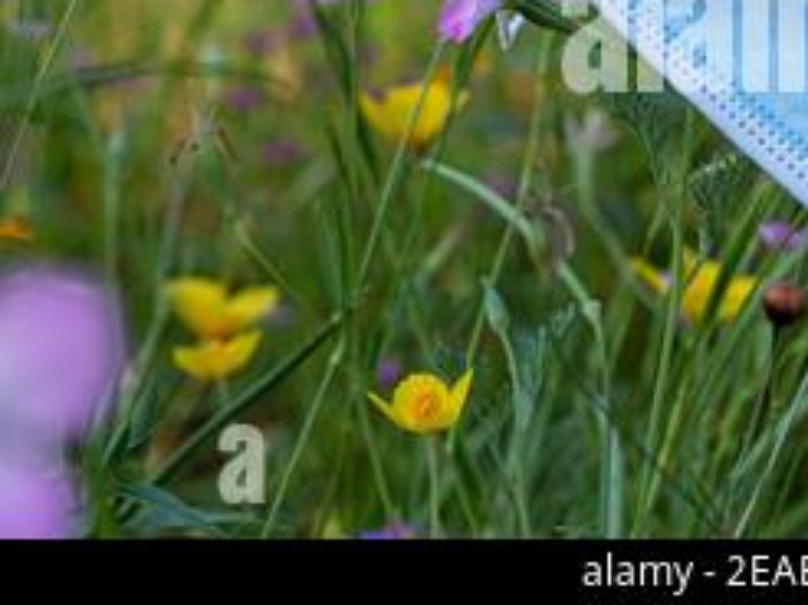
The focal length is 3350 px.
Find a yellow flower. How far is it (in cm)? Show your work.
Pixel: (701, 287)
Opposite edges: (632, 267), (747, 300)
Apparent size = √((747 − 632)² + (300 − 267)²) = 120 px
Physical size ≈ 2.7 cm
Distance = focal length × physical size / apparent size = 3350 × 2.7 / 120 = 75.4 cm
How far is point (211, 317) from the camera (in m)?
0.784
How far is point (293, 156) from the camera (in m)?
1.022
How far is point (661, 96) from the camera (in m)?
0.623
